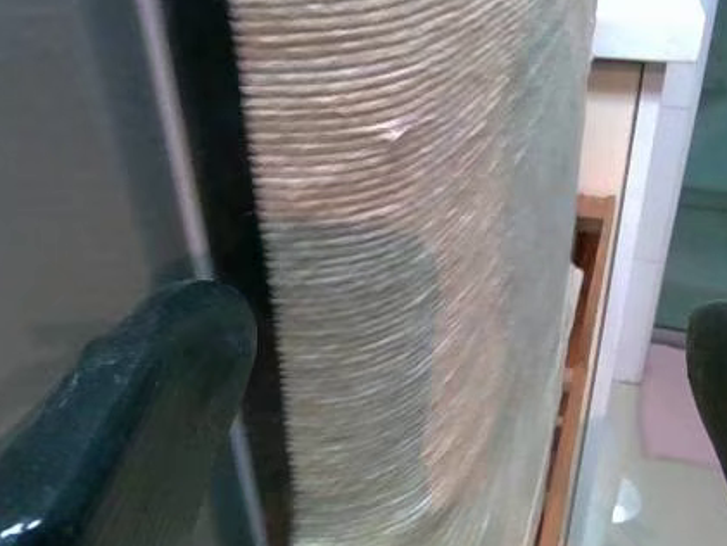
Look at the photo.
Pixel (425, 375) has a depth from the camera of 13.3 cm.
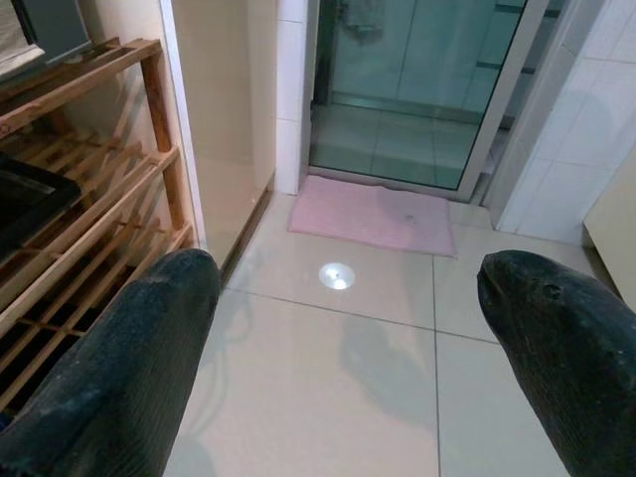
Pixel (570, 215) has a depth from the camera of 115.6 cm.
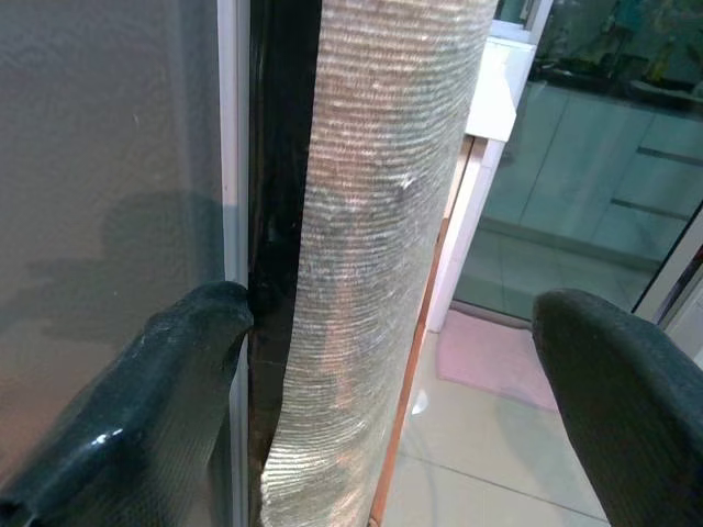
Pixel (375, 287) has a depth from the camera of 9.8 cm.
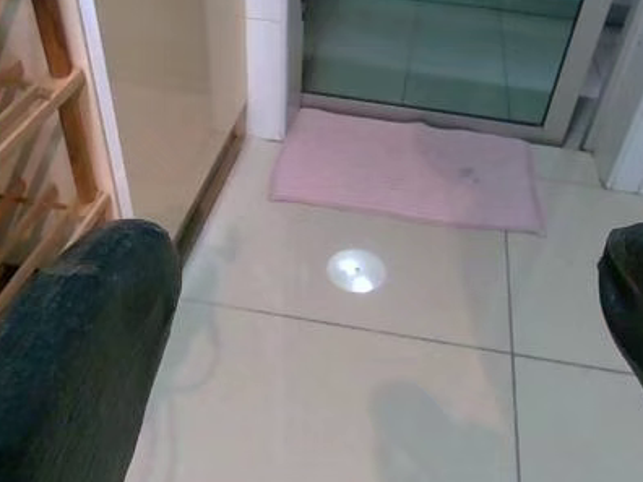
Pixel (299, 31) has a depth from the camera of 125.8 cm.
